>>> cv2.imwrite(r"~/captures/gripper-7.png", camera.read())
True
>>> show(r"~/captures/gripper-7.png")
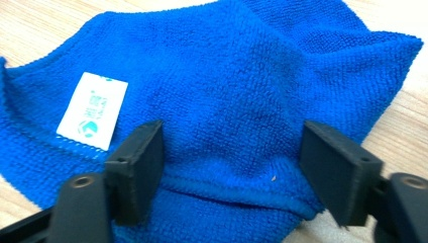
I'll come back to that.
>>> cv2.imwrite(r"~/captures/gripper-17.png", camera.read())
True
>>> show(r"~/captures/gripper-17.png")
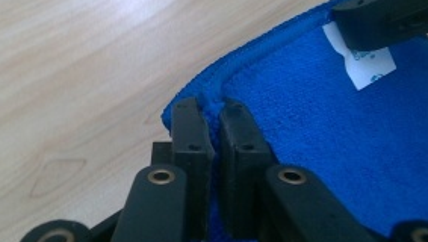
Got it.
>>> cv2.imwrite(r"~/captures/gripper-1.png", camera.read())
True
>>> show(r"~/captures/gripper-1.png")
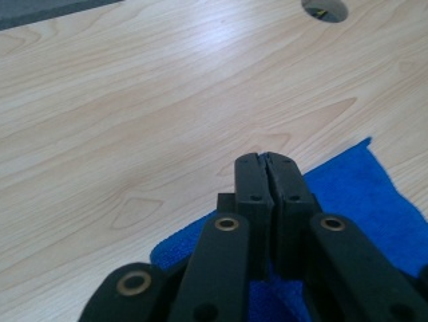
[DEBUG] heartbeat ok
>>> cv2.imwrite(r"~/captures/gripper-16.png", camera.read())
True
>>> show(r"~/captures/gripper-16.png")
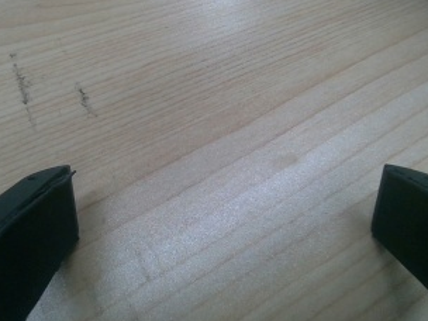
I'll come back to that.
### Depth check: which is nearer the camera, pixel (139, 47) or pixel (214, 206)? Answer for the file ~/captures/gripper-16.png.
That's pixel (214, 206).

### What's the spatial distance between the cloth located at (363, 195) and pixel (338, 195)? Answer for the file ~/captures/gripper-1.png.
1.6 cm or so.

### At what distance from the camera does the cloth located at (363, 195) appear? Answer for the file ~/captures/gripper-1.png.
About 18.3 cm from the camera.

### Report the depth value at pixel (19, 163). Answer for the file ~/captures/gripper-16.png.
It's roughly 10.3 cm from the lens.

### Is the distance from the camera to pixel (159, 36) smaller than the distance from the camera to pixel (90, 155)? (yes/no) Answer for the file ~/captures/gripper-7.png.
no

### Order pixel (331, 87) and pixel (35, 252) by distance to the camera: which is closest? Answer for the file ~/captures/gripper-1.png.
Pixel (35, 252) is nearer the lens.

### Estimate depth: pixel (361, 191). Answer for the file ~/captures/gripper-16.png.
It's roughly 10.6 cm from the lens.

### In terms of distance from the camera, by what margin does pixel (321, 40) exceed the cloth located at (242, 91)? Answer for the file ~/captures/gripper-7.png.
About 2.9 cm further away.

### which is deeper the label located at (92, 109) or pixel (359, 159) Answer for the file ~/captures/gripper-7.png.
That would be the label located at (92, 109).

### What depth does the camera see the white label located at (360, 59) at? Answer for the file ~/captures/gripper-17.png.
15.8 cm.

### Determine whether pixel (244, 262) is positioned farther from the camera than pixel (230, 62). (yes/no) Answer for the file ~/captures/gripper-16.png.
no

